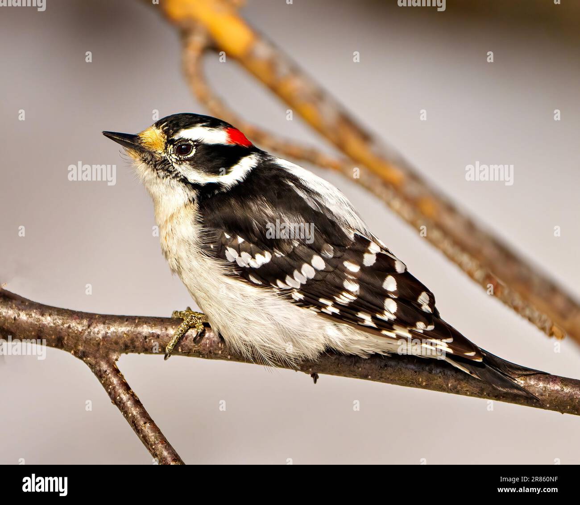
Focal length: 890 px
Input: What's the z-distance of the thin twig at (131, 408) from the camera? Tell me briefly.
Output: The depth at the thin twig at (131, 408) is 10.3 inches.
